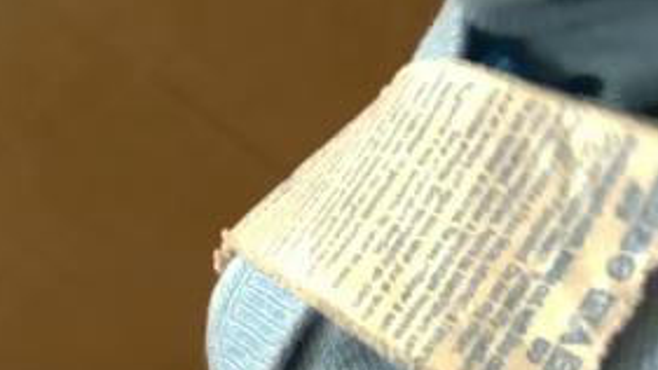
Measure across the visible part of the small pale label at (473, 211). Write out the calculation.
Real size ≈ 3.1 cm
Opposite edges: (382, 351), (552, 92)
Size in pixels = sqrt((552 - 382)^2 + (351 - 92)^2) = 310 px
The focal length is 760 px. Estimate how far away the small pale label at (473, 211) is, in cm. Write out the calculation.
Distance = focal length * real size / size in pixels = 760 * 3.1 / 310 = 7.6 cm
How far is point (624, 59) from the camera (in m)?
0.089
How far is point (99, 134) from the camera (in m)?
0.342
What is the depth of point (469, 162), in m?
0.076
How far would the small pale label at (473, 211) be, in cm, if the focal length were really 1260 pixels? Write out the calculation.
Distance = focal length * real size / size in pixels = 1260 * 3.1 / 310 = 12.6 cm
